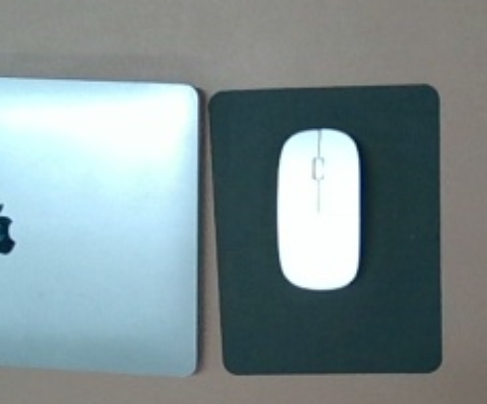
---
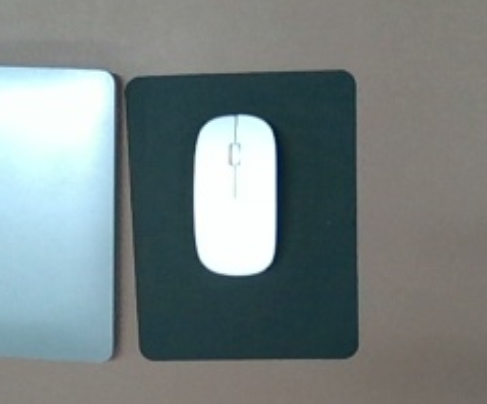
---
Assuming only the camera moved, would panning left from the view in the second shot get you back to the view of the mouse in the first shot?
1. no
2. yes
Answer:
2
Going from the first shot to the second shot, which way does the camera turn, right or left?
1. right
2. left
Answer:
1
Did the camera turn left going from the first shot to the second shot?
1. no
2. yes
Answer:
1
